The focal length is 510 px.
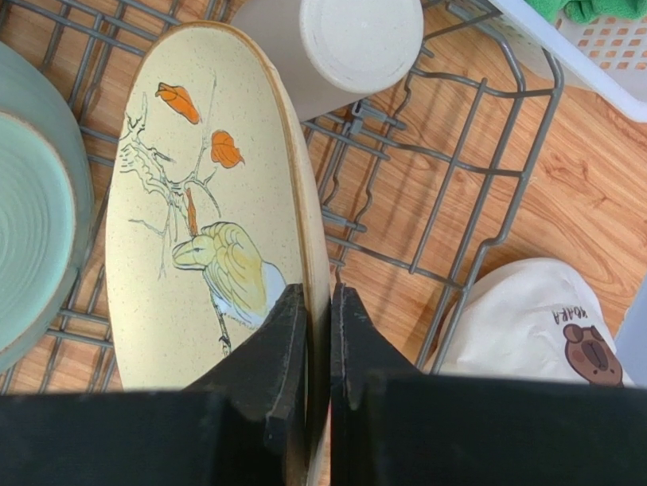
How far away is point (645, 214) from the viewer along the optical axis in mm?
525

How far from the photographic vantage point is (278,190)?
168mm

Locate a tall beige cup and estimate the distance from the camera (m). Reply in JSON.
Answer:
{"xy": [340, 27], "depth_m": 0.224}

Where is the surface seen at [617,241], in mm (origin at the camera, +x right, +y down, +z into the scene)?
(295, -2, 516)

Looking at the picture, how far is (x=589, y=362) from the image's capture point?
15.60 inches

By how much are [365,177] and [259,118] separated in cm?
24.0

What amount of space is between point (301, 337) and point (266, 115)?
0.288 feet

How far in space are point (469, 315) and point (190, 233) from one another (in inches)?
10.14

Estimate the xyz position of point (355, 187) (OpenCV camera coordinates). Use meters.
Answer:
(0.025, -0.043, 0.400)

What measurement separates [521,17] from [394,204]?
16.4 centimetres

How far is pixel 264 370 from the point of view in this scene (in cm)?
8.3

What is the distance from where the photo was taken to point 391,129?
0.388 metres

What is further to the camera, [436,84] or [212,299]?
[436,84]

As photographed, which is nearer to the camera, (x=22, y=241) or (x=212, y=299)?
(x=212, y=299)

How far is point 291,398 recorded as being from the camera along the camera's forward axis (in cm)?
7.3

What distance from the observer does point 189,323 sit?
0.764 ft

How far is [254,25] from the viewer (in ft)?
0.877

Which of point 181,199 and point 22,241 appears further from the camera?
point 22,241
